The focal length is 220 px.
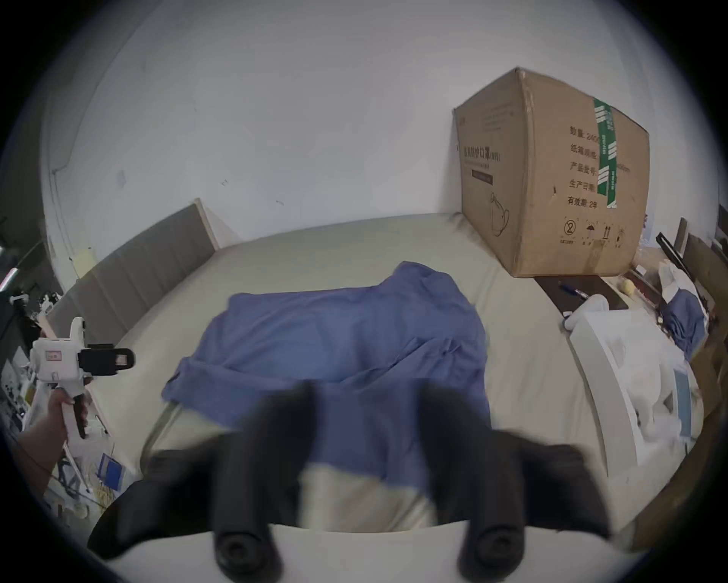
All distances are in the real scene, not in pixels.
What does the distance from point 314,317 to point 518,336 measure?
41.6cm

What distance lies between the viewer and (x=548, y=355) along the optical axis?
0.272 meters

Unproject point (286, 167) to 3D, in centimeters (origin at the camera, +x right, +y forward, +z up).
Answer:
(-39.8, 94.5, 63.5)

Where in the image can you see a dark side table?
[555, 292]

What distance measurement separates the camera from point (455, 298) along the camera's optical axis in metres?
0.409

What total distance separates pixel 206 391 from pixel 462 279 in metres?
0.622

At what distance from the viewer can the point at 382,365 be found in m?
0.325

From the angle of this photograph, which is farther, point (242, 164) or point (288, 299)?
point (242, 164)

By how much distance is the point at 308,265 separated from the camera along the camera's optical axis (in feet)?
2.311

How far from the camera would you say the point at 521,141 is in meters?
0.303

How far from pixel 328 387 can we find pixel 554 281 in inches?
23.16

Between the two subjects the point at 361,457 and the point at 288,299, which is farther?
the point at 288,299

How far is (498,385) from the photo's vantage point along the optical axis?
0.864 feet

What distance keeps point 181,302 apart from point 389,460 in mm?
943

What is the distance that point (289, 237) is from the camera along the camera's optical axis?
1039mm

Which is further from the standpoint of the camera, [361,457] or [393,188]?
[393,188]

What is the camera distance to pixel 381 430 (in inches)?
9.34

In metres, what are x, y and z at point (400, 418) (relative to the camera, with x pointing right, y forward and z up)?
(0.048, 0.247, -0.163)
